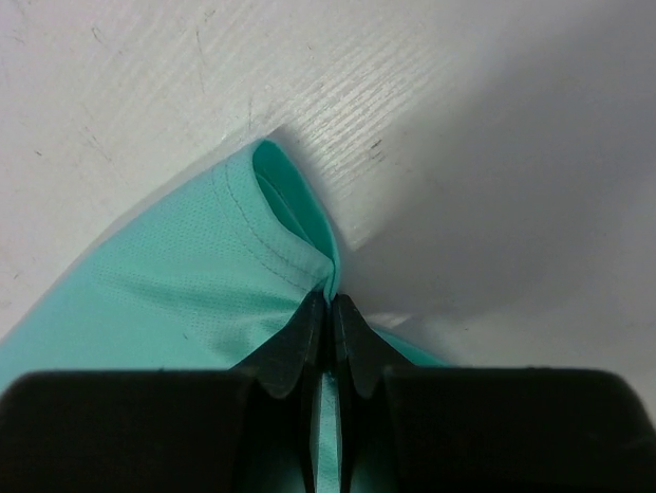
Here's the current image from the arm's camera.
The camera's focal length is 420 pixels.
Query: Say whether the spot at pixel (45, 182) is located less than 30 cm from the camera that shot this. Write 1 for yes and 0 for no.
Result: 1
Query: Say whether the spot at pixel (620, 355) is located less than 8.2 cm from the camera that shot this. Write 1 for yes and 0 for no.
Result: 0
Query: Say whether the spot at pixel (634, 234) is located less than 7 cm from the camera that shot this. Write 1 for yes and 0 for no.
Result: 0
Query: Say whether the spot at pixel (451, 133) is located less than 6 cm from the camera that shot this. Write 1 for yes and 0 for no.
Result: 0
Query: Say whether the spot at pixel (493, 102) is located less than 19 cm from the camera that shot this. Write 1 for yes and 0 for no.
Result: 1
